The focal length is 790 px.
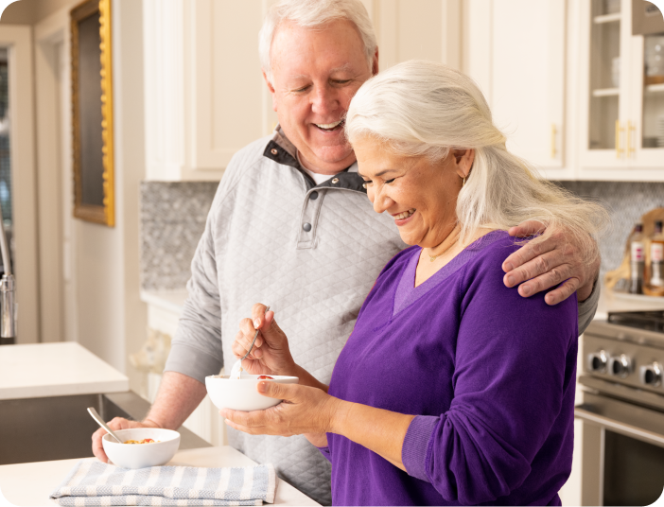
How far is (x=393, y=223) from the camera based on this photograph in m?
1.53

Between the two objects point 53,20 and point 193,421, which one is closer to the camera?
point 193,421

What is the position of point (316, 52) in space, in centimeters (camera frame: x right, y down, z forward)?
(-3, -38, 147)

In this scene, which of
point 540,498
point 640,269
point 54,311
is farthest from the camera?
point 54,311

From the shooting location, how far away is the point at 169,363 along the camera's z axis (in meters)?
1.64

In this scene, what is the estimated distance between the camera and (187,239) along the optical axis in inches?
146

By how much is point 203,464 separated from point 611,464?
1.63 metres

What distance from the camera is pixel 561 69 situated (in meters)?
3.07

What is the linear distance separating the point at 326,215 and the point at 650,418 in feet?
4.48

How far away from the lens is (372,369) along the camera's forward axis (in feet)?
3.68

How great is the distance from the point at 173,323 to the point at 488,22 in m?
1.86

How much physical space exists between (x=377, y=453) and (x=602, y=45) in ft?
7.79

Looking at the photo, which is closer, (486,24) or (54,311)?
(486,24)

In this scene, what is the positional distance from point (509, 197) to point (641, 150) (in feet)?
6.27

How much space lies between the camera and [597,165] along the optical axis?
9.77 ft

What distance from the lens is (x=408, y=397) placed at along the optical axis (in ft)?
3.51

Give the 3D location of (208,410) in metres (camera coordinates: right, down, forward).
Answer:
(-0.48, 0.61, 3.08)

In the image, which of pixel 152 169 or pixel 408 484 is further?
pixel 152 169

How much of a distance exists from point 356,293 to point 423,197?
0.42 m

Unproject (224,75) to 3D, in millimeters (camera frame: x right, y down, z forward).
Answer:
(-440, -730, 3221)

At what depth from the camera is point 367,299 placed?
1338 mm

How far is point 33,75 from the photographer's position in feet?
16.8

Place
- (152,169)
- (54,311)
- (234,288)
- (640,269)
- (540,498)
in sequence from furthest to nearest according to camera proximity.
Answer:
1. (54,311)
2. (152,169)
3. (640,269)
4. (234,288)
5. (540,498)
